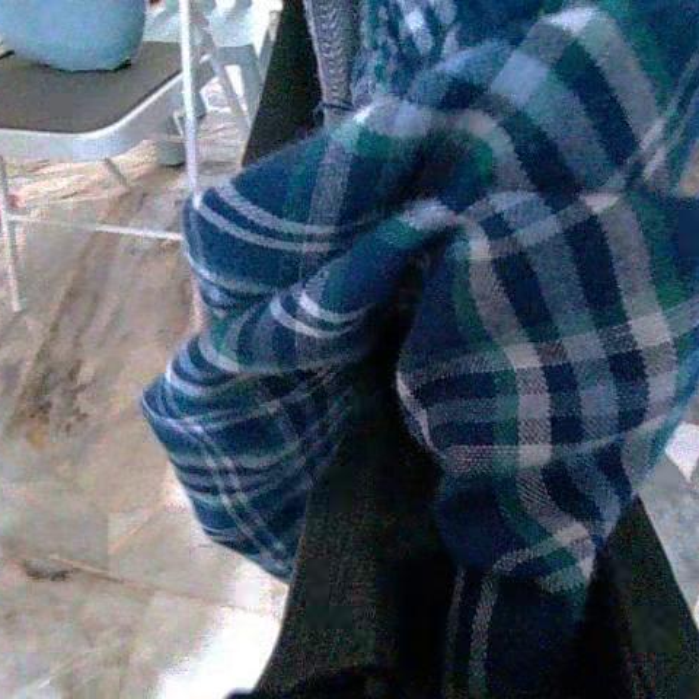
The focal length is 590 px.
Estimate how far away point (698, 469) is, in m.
0.856
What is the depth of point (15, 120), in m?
0.856
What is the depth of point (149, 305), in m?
1.162
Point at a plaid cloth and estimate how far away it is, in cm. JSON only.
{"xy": [494, 217], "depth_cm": 5.6}
